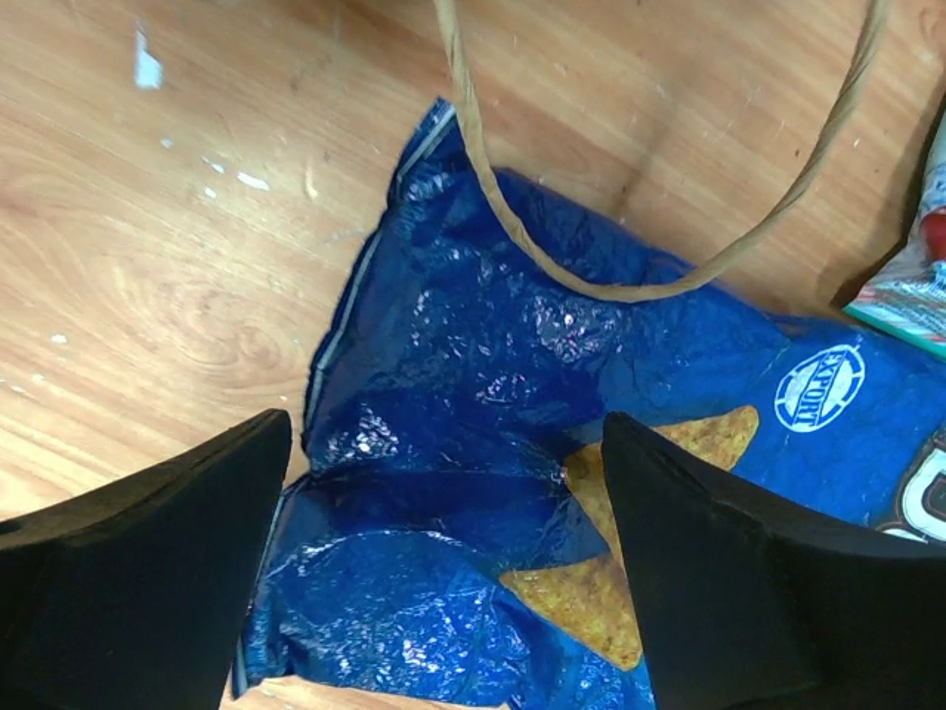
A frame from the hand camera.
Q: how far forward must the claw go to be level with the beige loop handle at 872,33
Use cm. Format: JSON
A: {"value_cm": 11.2}
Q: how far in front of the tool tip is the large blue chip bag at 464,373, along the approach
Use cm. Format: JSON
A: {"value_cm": 1.0}
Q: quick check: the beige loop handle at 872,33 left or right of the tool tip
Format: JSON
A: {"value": "right"}
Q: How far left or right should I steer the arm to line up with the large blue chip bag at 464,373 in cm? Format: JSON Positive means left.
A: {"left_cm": -0.5}
